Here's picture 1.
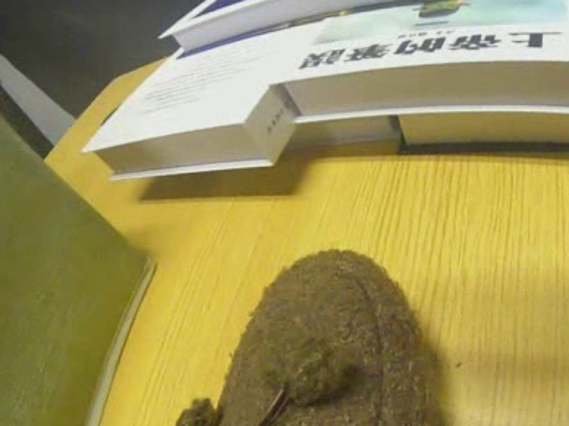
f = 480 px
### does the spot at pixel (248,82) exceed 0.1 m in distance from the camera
Yes

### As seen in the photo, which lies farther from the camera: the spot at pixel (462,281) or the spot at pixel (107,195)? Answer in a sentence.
Comparing the spot at pixel (462,281) with the spot at pixel (107,195), the object at greater depth is the spot at pixel (107,195).

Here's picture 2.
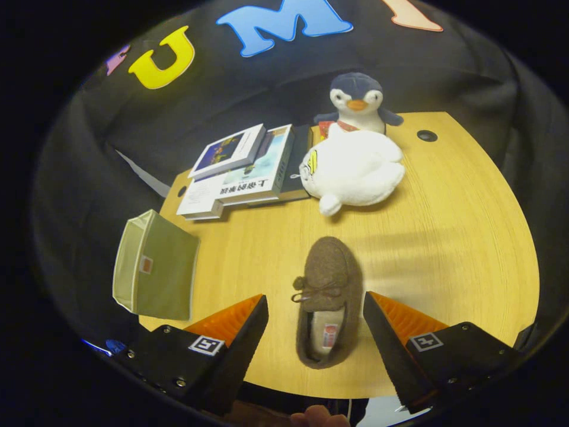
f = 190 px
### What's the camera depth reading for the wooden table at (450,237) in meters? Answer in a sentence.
From the lens, the wooden table at (450,237) is about 0.230 m away.

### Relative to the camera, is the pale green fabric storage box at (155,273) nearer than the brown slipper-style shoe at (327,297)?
No

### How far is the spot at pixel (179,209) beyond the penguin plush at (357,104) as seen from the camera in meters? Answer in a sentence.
Subtracting the depth of the penguin plush at (357,104) from that of the spot at pixel (179,209) gives 0.265 m.

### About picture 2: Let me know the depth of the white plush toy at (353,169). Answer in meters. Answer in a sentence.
The camera is separated from the white plush toy at (353,169) by 0.270 m.

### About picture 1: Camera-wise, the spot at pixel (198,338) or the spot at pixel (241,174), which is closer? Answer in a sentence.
In the depth comparison of the spot at pixel (198,338) and the spot at pixel (241,174), the closer one is the spot at pixel (198,338).

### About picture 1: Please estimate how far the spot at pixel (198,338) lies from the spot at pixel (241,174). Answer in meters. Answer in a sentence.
The spot at pixel (198,338) and the spot at pixel (241,174) are 0.142 m apart.

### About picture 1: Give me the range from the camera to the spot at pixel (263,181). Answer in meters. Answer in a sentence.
The estimated depth of the spot at pixel (263,181) from the camera is 0.329 m.

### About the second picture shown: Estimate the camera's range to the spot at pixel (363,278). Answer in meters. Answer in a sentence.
Measured from the camera, the spot at pixel (363,278) is 0.273 m away.

